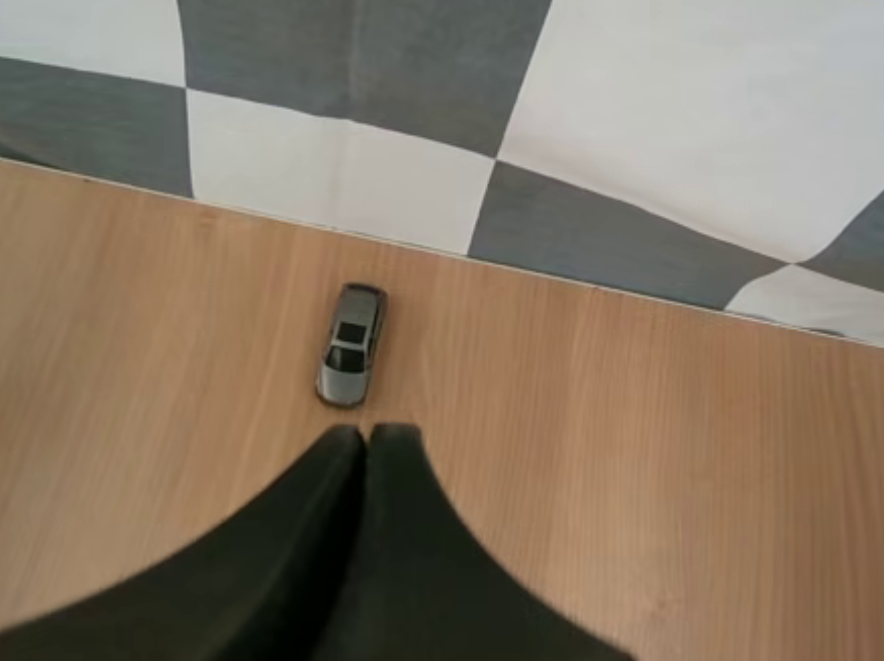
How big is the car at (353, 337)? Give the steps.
True size: about 6.4 cm
Endpoints: (336, 406), (366, 286)
Size in pixels = sqrt((366 - 336)^2 + (406 - 286)^2) = 124 px
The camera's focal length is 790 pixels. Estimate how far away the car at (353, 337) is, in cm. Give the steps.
Distance from the camera = focal length * true size / size in pixels = 790 * 6.4 / 124 = 40.8 cm
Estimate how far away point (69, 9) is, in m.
0.346
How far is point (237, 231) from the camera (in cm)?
43.8
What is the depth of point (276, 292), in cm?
42.9
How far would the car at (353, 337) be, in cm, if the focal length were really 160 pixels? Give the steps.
Distance from the camera = focal length * true size / size in pixels = 160 * 6.4 / 124 = 8.3 cm
